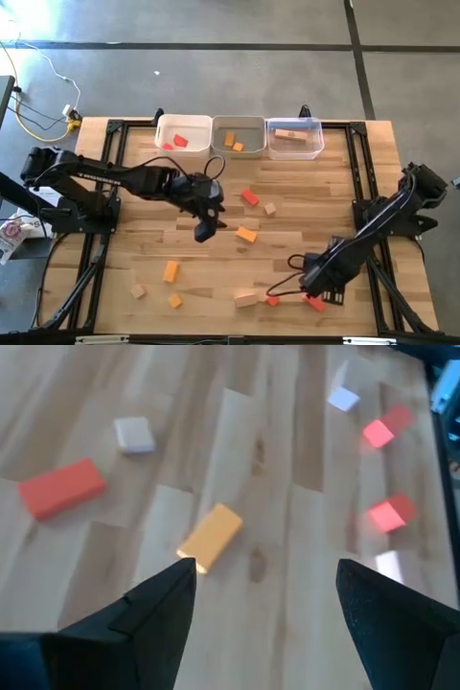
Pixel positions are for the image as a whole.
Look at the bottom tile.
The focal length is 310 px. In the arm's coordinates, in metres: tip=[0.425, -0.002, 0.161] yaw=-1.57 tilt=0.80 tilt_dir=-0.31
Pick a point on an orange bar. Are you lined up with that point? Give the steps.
Orange bar: at (211, 535)
Where the gripper would land if it went straight down: (196, 621)
Gap right in the picture ≈ 0.007 m
Gap up in the picture ≈ 0.072 m
Picture right, in the arm's axes = (cos(yaw), sin(yaw)) = (cos(-1.57), sin(-1.57)) = (0.001, -1.000)
Picture up, in the arm's axes = (-sin(yaw), cos(yaw)) = (1.000, 0.001)
Move = gap right · picture right + gap up · picture up = 0.007 · (0.001, -1.000) + 0.072 · (1.000, 0.001) = (0.072, -0.007) m
New position = tip + move = (0.425, -0.002) + (0.072, -0.007) = (0.497, -0.009) m
Distance to move = √(0.072² + (-0.007)²) = 0.072 m
Lined up (within 0.02 m)? 0.072 ≥ 0.02, so no
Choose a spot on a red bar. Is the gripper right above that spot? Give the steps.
Red bar: at (61, 489)
Where the gripper would land if it went straight down: (196, 621)
Gap right in the picture ≈ -0.118 m
Gap up in the picture ≈ 0.097 m
Picture right, in the arm's axes = (cos(yaw), sin(yaw)) = (cos(-1.57), sin(-1.57)) = (0.001, -1.000)
Picture up, in the arm's axes = (-sin(yaw), cos(yaw)) = (1.000, 0.001)
Move = gap right · picture right + gap up · picture up = -0.118 · (0.001, -1.000) + 0.097 · (1.000, 0.001) = (0.097, 0.118) m
New position = tip + move = (0.425, -0.002) + (0.097, 0.118) = (0.522, 0.116) m
Distance to move = √(0.097² + 0.118²) = 0.153 m
Lined up (within 0.02 m)? 0.153 ≥ 0.02, so no
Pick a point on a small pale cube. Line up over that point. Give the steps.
Small pale cube: at (134, 435)
Where the gripper would land if it went straight down: (196, 621)
Gap right in the picture ≈ -0.069 m
Gap up in the picture ≈ 0.161 m
Picture right, in the arm's axes = (cos(yaw), sin(yaw)) = (cos(-1.57), sin(-1.57)) = (0.001, -1.000)
Picture up, in the arm's axes = (-sin(yaw), cos(yaw)) = (1.000, 0.001)
Move = gap right · picture right + gap up · picture up = -0.069 · (0.001, -1.000) + 0.161 · (1.000, 0.001) = (0.161, 0.069) m
New position = tip + move = (0.425, -0.002) + (0.161, 0.069) = (0.586, 0.067) m
Distance to move = √(0.161² + 0.069²) = 0.175 m
Lined up to begin with (within 0.02 m)? 0.175 ≥ 0.02, so no
